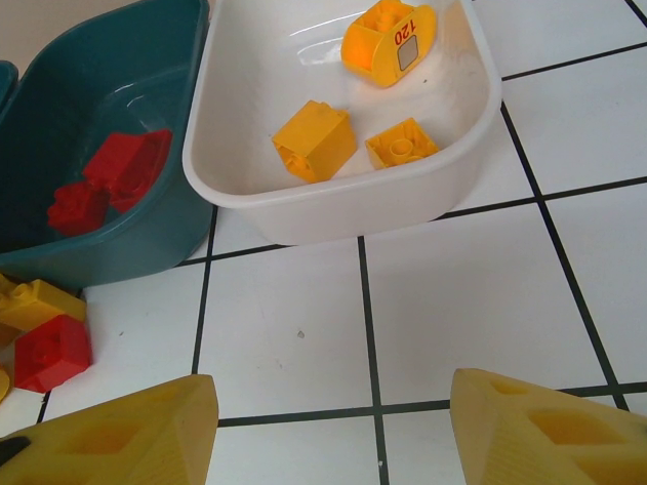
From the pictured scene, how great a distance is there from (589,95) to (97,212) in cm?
34.1

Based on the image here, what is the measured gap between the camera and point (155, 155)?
288mm

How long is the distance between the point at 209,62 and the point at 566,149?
0.734 feet

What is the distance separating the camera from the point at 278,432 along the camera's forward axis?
7.66 inches

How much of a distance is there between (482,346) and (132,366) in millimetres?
194

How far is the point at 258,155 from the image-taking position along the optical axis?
0.29 m

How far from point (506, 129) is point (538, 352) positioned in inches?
5.43

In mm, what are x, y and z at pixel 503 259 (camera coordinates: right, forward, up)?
(93, 207, -9)

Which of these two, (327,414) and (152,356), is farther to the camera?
(152,356)

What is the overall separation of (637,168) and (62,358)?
33.1cm

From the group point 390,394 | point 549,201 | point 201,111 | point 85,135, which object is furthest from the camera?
point 85,135

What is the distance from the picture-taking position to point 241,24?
12.36 inches

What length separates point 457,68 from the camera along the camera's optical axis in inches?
9.74

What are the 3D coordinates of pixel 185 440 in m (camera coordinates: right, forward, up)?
(-0.026, 0.075, -0.037)

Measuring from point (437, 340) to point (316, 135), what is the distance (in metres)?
0.14

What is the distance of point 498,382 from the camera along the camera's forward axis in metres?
0.08

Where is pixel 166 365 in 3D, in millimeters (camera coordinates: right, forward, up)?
(-90, 230, -70)

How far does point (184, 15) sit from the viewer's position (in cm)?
33.4

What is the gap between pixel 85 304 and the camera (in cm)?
27.0

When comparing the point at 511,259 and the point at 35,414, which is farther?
the point at 35,414

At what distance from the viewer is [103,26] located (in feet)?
1.13

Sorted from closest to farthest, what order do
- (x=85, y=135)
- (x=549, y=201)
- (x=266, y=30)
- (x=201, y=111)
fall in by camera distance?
1. (x=549, y=201)
2. (x=201, y=111)
3. (x=266, y=30)
4. (x=85, y=135)

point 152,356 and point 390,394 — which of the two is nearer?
point 390,394
